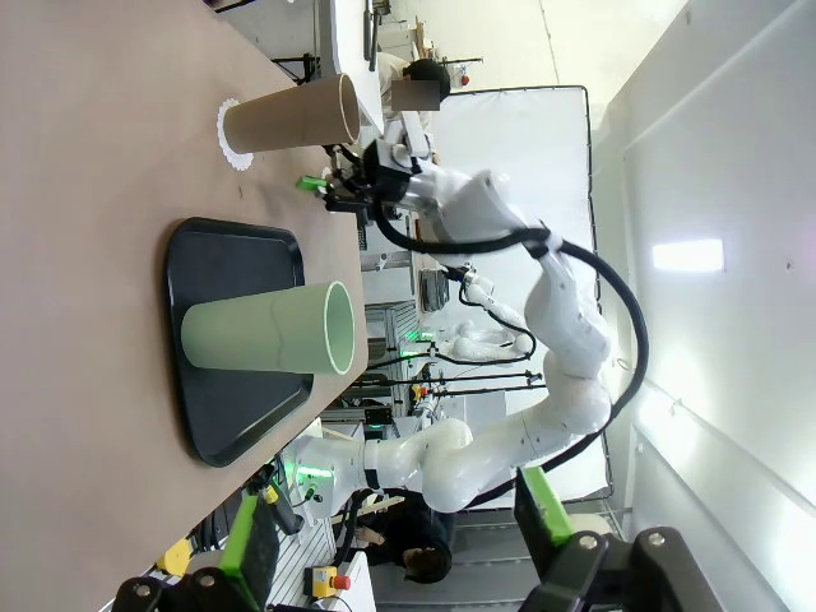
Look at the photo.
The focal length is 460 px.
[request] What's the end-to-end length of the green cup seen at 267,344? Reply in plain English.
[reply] The actual length of the green cup seen at 267,344 is close to 17.7 centimetres.
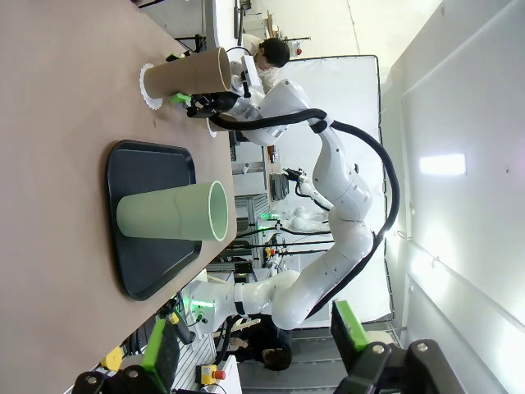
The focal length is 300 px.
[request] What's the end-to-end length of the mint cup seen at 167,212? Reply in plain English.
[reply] The actual length of the mint cup seen at 167,212 is close to 17.7 centimetres.
